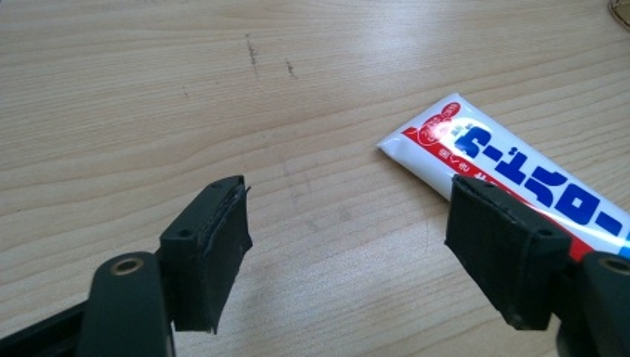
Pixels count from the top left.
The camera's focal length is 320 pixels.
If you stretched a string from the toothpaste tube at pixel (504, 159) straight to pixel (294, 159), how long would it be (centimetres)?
approx. 9.9 cm
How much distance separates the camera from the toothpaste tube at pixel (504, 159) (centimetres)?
approx. 14.5 cm
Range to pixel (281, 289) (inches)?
approx. 5.3 in
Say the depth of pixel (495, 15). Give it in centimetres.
approx. 24.1 cm
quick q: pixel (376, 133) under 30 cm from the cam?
yes
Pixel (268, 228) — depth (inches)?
approx. 5.9 in
